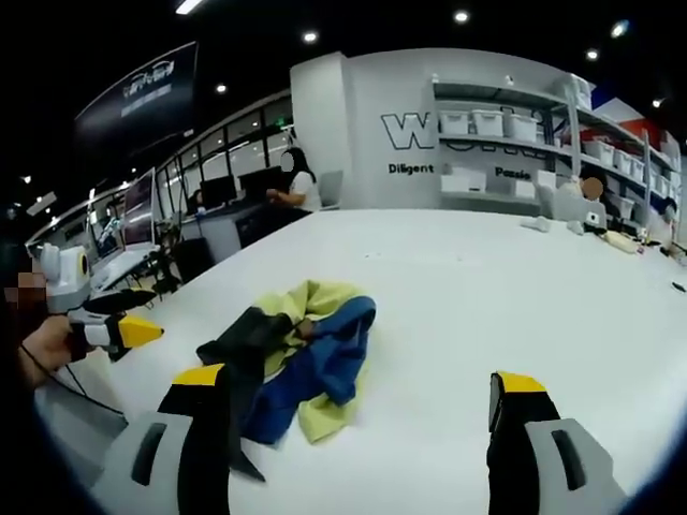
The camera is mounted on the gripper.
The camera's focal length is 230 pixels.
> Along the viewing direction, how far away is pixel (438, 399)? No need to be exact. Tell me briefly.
Maybe 20 cm.
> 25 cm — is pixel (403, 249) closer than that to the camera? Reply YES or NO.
NO
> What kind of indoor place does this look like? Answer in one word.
Office
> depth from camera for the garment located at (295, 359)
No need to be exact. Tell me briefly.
25 cm.
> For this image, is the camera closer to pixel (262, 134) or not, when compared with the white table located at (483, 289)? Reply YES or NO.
NO
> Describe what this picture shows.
A wide-angle view over a white table with a crumpled pile of blue, yellow-green and dark cloth, gripper jaws with yellow tips in front, and people and shelves of white bins in the background.
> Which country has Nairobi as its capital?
Kenya
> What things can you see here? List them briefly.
Cloths, white table, gripper jaws, shelves, white bins, people, screen
